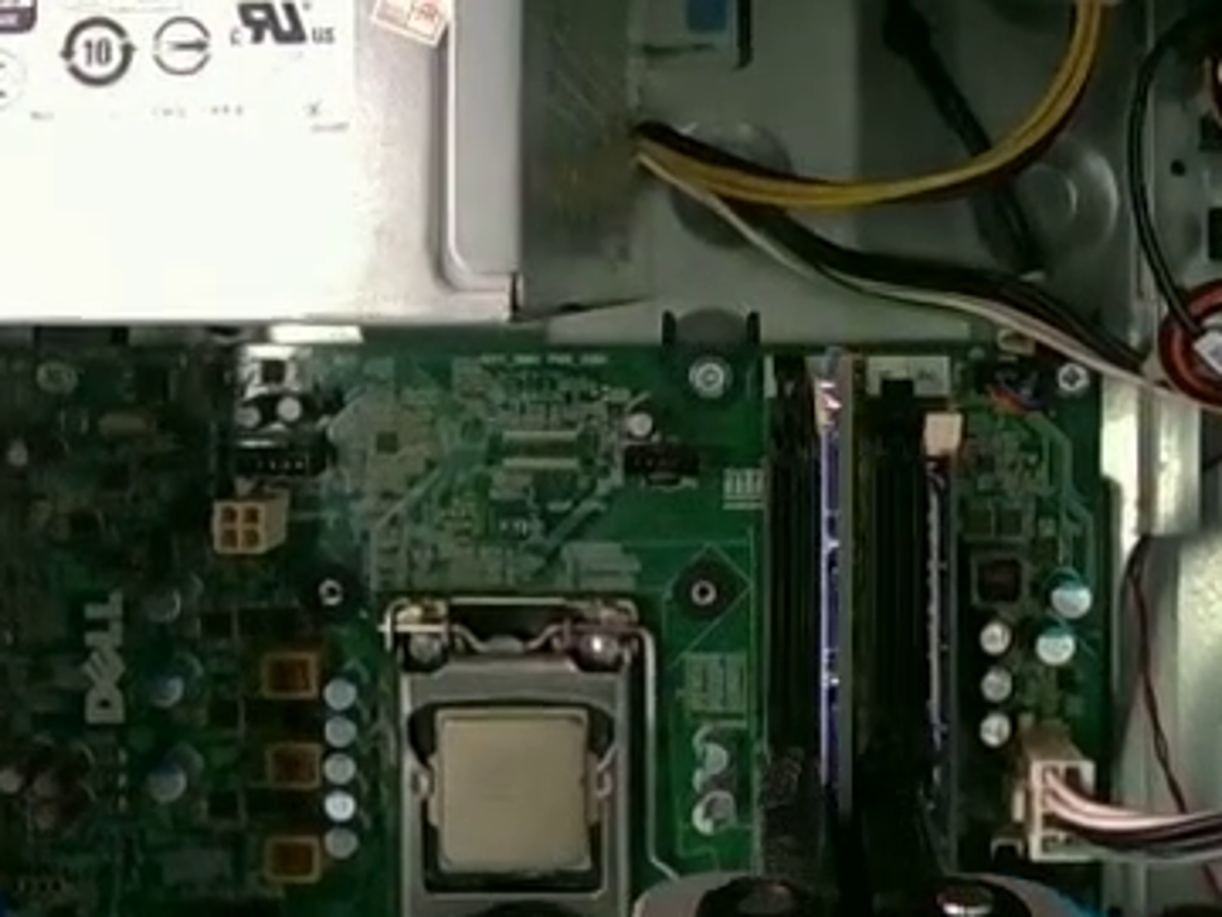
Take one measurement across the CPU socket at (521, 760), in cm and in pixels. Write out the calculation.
Real size ≈ 4.6 cm
Edge pixels: (405, 760), (639, 760)
Size in the image = 639 − 405 = 234 px
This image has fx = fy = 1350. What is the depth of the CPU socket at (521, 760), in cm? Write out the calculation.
Depth = focal length × real size ÷ size in the image = 1350 × 4.6 ÷ 234 = 26.5 cm
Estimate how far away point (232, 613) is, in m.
0.27
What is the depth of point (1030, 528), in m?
0.27
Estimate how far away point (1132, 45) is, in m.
0.28
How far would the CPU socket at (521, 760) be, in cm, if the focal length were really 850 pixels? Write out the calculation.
Depth = focal length × real size ÷ size in the image = 850 × 4.6 ÷ 234 = 16.7 cm
